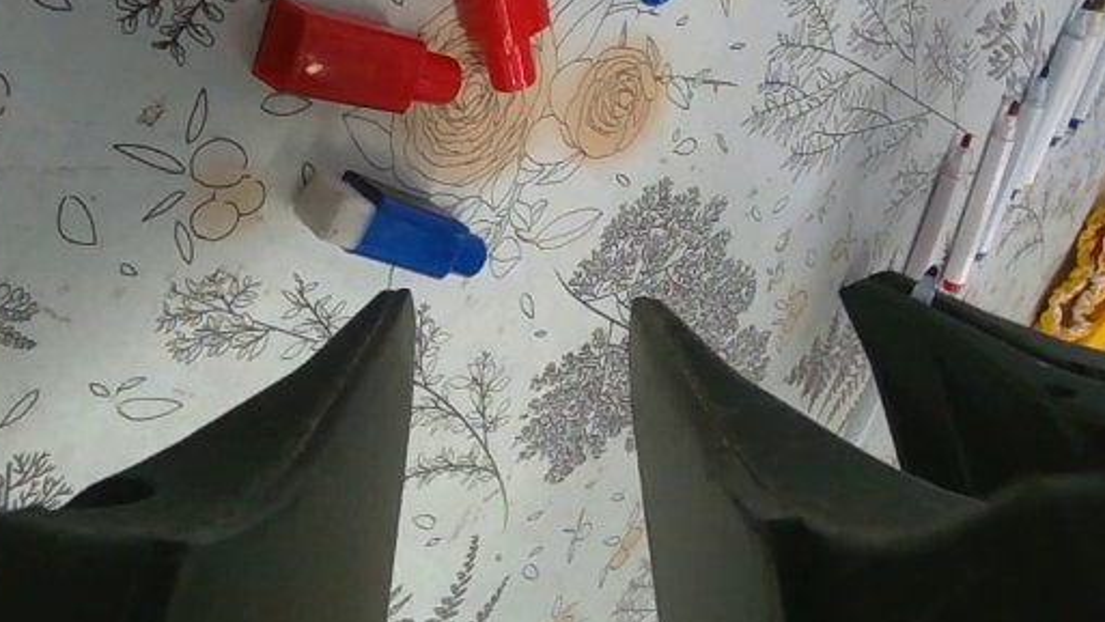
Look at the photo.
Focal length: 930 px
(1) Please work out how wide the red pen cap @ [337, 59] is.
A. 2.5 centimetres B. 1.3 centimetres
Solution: B
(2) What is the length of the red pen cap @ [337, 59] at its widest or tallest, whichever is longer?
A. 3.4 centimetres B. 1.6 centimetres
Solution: A
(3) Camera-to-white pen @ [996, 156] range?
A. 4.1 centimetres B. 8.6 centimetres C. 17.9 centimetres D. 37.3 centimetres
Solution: D
